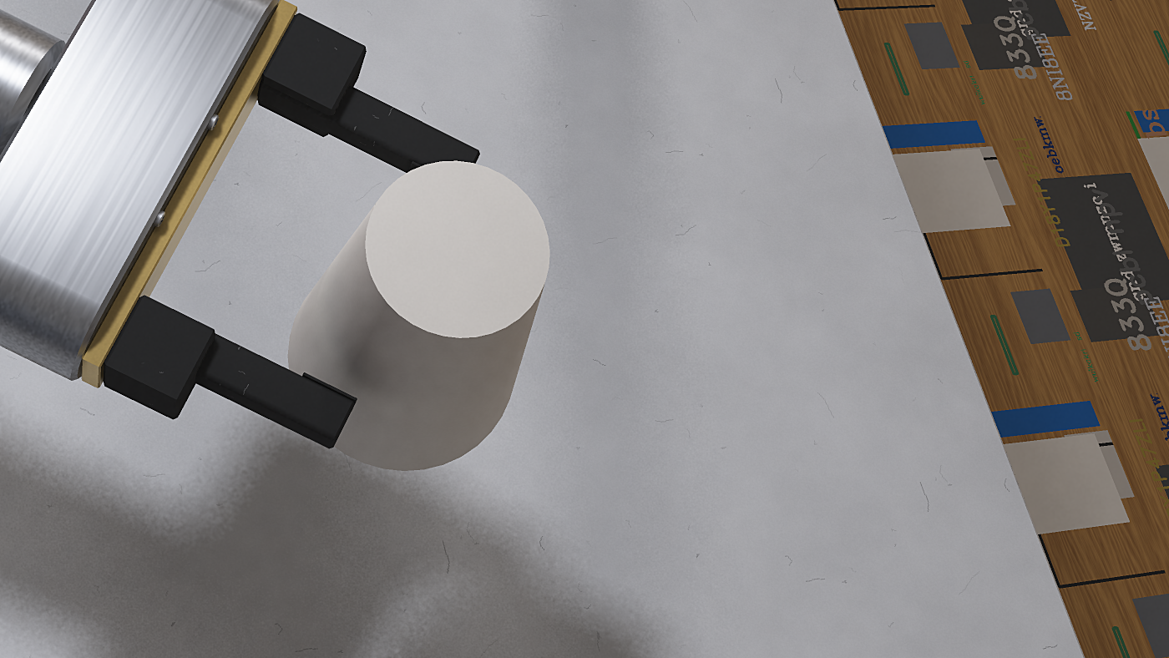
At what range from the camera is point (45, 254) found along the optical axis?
0.65 m

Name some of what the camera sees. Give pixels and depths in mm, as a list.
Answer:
- cup (427, 315): 627 mm

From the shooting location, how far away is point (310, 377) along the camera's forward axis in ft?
2.19

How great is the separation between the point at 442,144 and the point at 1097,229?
1368 mm

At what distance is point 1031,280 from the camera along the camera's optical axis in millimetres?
1925

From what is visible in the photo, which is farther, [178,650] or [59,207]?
[178,650]

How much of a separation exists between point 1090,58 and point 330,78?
150.0 centimetres

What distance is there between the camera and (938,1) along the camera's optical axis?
206.6cm

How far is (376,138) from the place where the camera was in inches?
27.25

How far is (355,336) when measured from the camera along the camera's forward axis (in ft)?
2.16

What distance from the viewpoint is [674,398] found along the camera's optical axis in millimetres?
971

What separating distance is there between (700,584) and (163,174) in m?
0.35

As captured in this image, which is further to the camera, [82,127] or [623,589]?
[623,589]

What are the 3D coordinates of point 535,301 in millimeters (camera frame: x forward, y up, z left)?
(636, 8, 14)

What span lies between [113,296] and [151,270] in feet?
0.05

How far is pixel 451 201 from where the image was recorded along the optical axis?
63.8 cm

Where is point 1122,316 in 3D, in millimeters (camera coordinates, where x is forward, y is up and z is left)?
(1932, 11, -452)

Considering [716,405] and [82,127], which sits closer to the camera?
[82,127]
